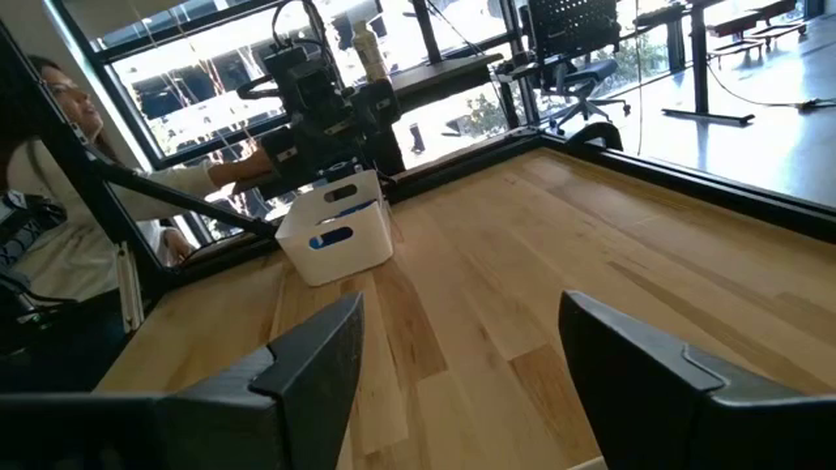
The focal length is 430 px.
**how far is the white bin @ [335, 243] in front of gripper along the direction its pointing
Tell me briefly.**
40.6 centimetres.

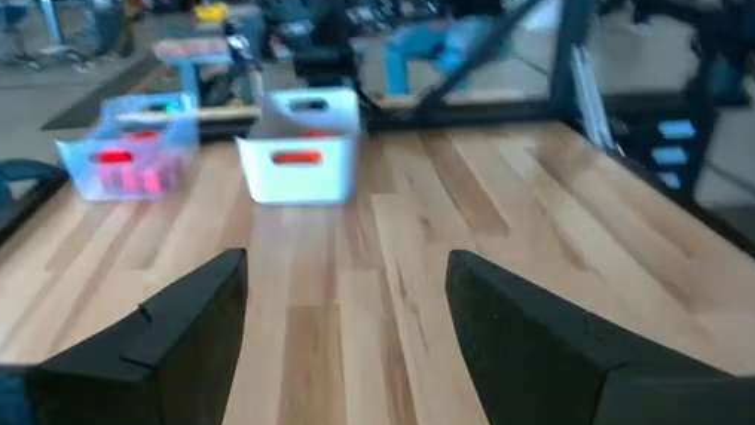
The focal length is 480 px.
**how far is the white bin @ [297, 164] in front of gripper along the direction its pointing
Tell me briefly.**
41.7 centimetres.

